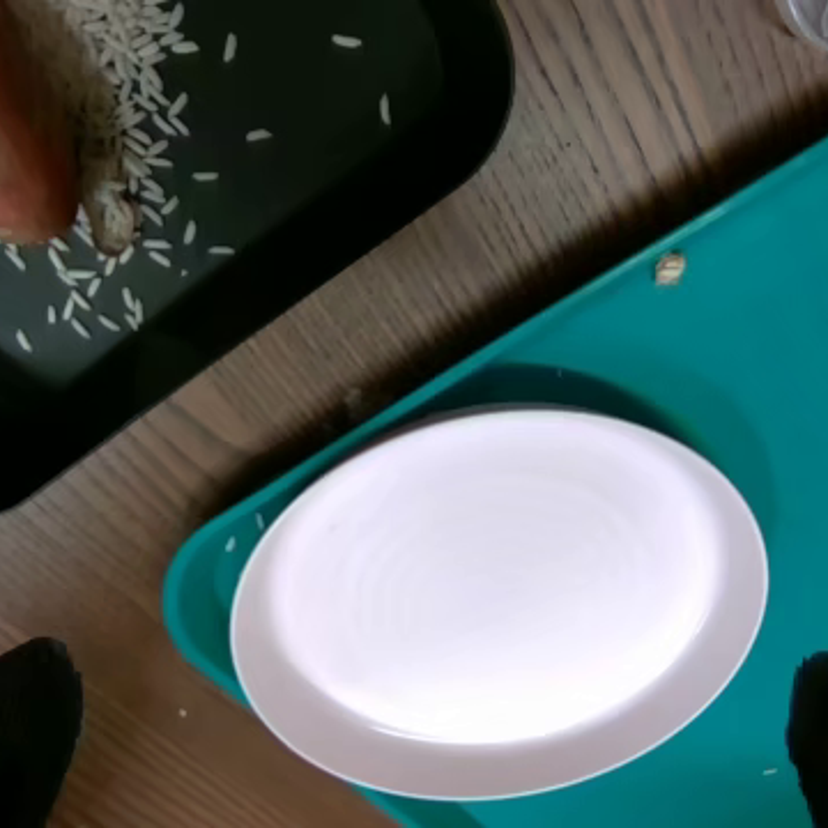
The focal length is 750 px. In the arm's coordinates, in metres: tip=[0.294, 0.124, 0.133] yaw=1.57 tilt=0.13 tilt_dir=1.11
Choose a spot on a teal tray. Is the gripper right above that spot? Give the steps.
Teal tray: at (810, 364)
Going straight down, the gripper lands at: (378, 294)
Error right in the image ≈ 0.139 m
Error up in the image ≈ -0.027 m
Image right, in the arm's axes = (cos(yaw), sin(yaw)) = (cos(1.57), sin(1.57)) = (0.001, 1.000)
Image up, in the arm's axes = (-sin(yaw), cos(yaw)) = (-1.000, 0.001)
Move = error right × image right + error up × image up = 0.139 × (0.001, 1.000) + (-0.027) × (-1.000, 0.001) = (0.027, 0.139) m
Goal = tip + move = (0.294, 0.124) + (0.027, 0.139) = (0.321, 0.263) m
Length of the move = √(0.027² + 0.139²) = 0.142 m
Lined up (within 0.02 m)? 0.142 ≥ 0.02, so no
